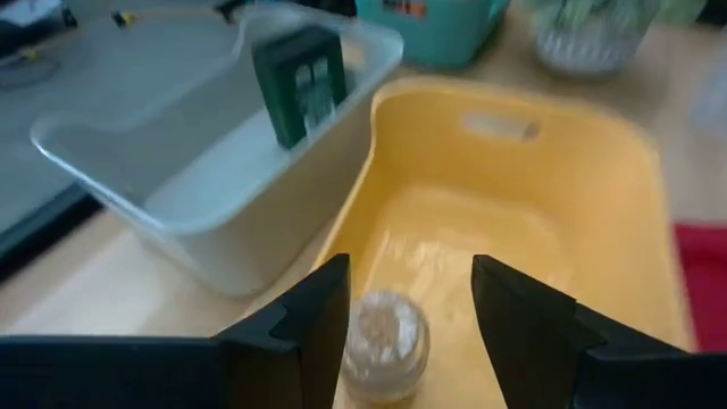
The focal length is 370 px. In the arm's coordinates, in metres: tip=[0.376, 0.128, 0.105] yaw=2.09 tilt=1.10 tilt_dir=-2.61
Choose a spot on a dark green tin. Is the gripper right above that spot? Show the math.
Dark green tin: pixel (301, 83)
Where the gripper would land: (396, 332)
Offset right in the image ≈ -0.057 m
Offset up in the image ≈ 0.174 m
Image right, in the arm's axes = (cos(yaw), sin(yaw)) = (cos(2.09), sin(2.09)) = (-0.496, 0.868)
Image up, in the arm's axes = (-sin(yaw), cos(yaw)) = (-0.868, -0.496)
Move = offset right × image right + offset up × image up = -0.057 × (-0.496, 0.868) + 0.174 × (-0.868, -0.496) = (-0.123, -0.136) m
Goal = tip + move = (0.376, 0.128) + (-0.123, -0.136) = (0.253, -0.008) m
Length of the move = √((-0.123)² + (-0.136)²) = 0.183 m
Lined up (within 0.02 m)? 0.183 ≥ 0.02, so no
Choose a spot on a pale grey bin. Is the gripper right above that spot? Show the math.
Pale grey bin: pixel (216, 170)
Where the gripper would land: (396, 332)
Offset right in the image ≈ -0.131 m
Offset up in the image ≈ 0.156 m
Image right, in the arm's axes = (cos(yaw), sin(yaw)) = (cos(2.09), sin(2.09)) = (-0.496, 0.868)
Image up, in the arm's axes = (-sin(yaw), cos(yaw)) = (-0.868, -0.496)
Move = offset right × image right + offset up × image up = -0.131 × (-0.496, 0.868) + 0.156 × (-0.868, -0.496) = (-0.070, -0.191) m
Goal = tip + move = (0.376, 0.128) + (-0.070, -0.191) = (0.306, -0.063) m
Length of the move = √((-0.070)² + (-0.191)²) = 0.203 m
Lined up (within 0.02 m)? 0.203 ≥ 0.02, so no
